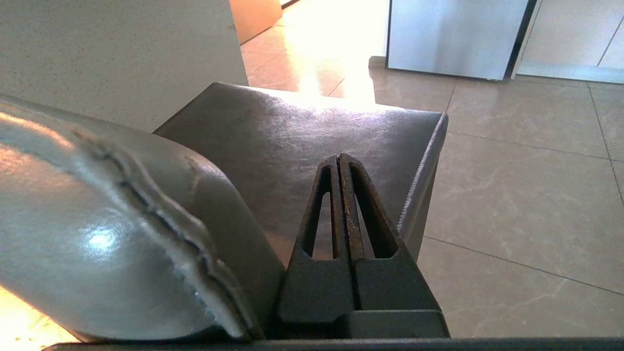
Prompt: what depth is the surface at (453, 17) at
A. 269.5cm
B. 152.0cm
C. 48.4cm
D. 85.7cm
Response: B.

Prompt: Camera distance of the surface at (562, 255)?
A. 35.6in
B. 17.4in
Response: A.

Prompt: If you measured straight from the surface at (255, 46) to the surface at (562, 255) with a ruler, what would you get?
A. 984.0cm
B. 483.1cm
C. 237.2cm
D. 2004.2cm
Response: C.

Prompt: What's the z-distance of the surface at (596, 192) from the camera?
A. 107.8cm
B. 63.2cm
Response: A.

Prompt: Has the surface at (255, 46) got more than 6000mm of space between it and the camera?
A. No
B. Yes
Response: A.

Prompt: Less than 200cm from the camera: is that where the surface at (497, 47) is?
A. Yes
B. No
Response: A.

